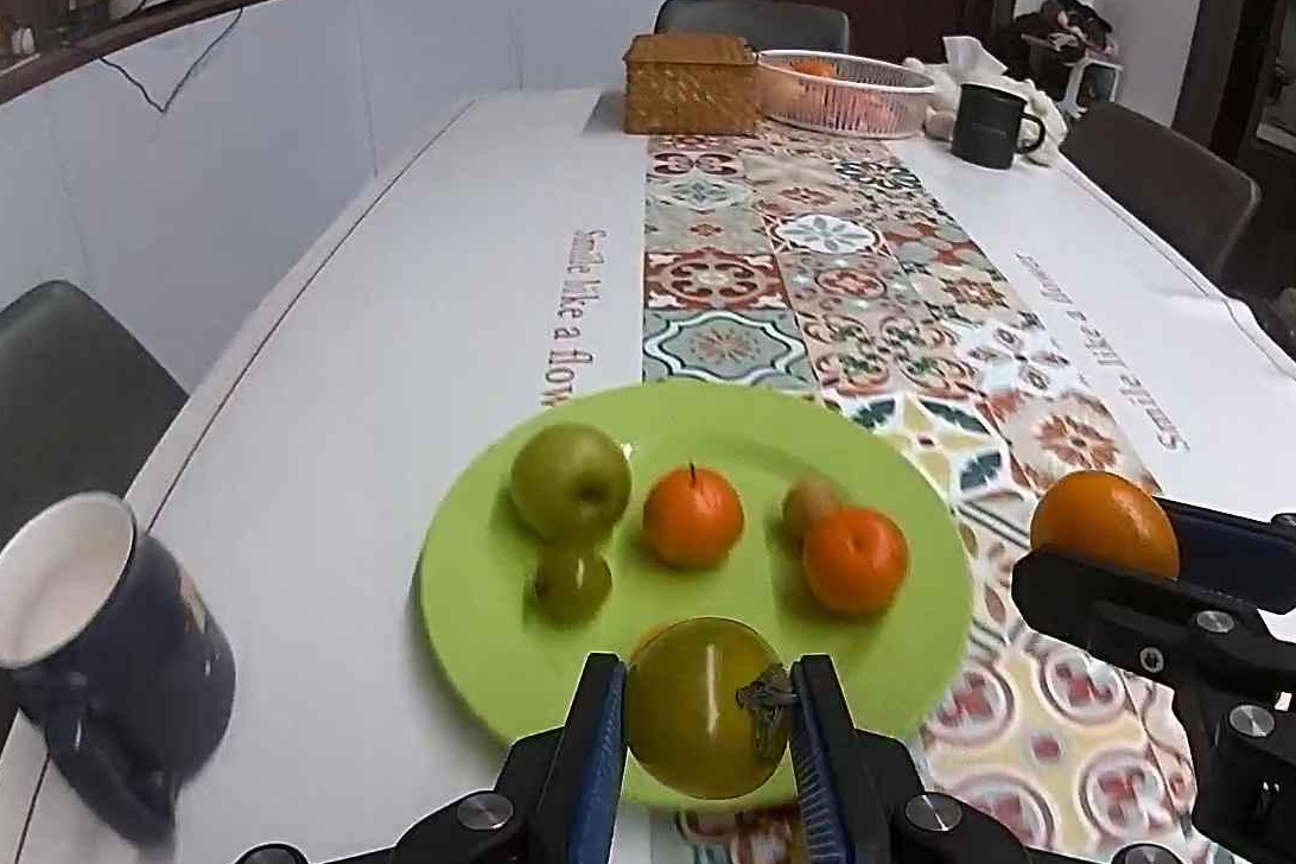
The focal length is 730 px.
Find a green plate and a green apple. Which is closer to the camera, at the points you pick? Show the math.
Green plate: pixel (514, 667), depth ≈ 25.1 cm
Green apple: pixel (567, 474), depth ≈ 28.1 cm
Depths: 25.1 < 28.1
Closer to the camera: green plate
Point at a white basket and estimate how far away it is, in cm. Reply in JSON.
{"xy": [877, 99], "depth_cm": 80.8}
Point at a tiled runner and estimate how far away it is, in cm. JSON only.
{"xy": [805, 265], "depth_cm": 53.5}
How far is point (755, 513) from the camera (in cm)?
32.7
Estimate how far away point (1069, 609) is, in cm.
13.1
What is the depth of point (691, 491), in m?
0.286
